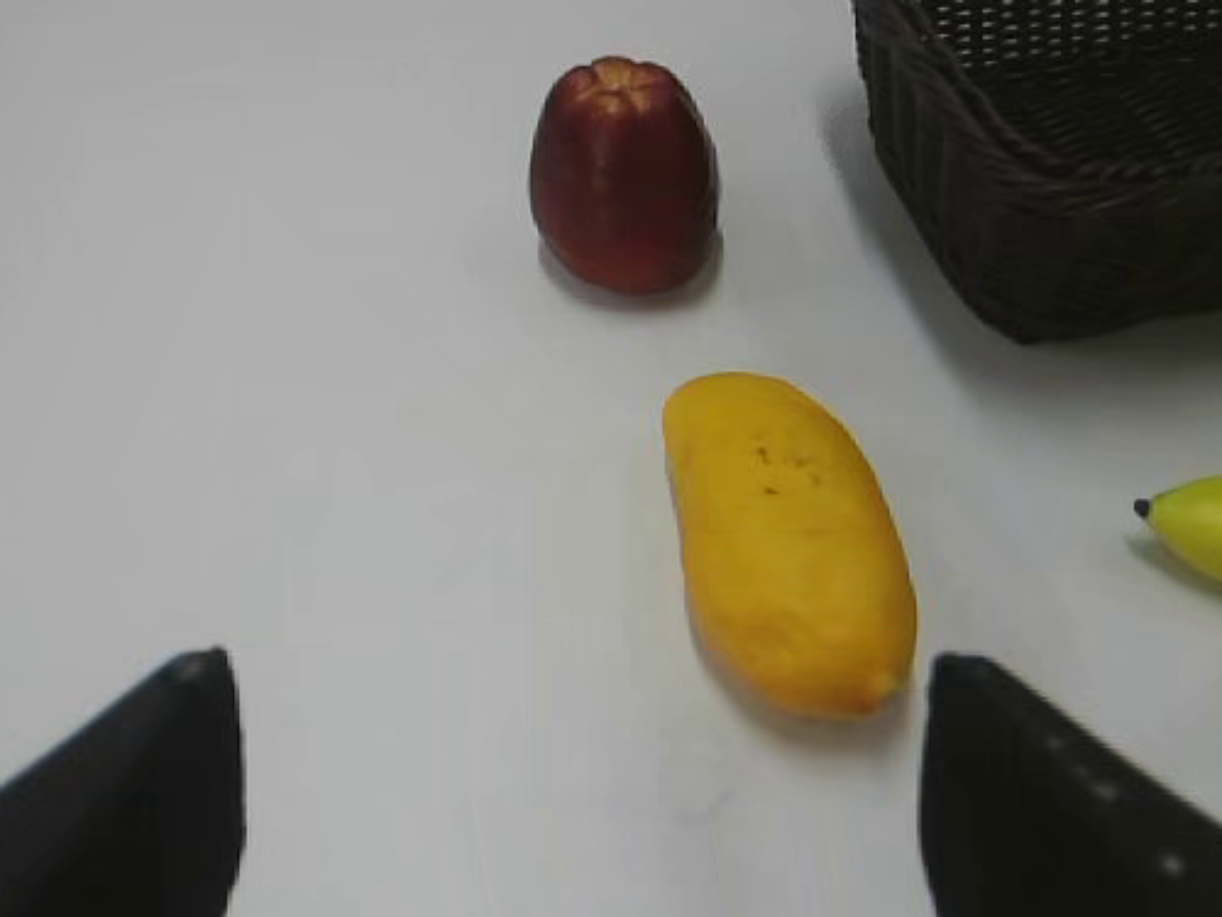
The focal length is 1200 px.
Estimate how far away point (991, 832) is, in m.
0.101
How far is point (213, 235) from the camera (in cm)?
50.7
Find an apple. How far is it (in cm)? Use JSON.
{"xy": [624, 182], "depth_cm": 44.7}
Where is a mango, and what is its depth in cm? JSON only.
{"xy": [788, 541], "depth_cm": 34.0}
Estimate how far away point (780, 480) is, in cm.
35.3
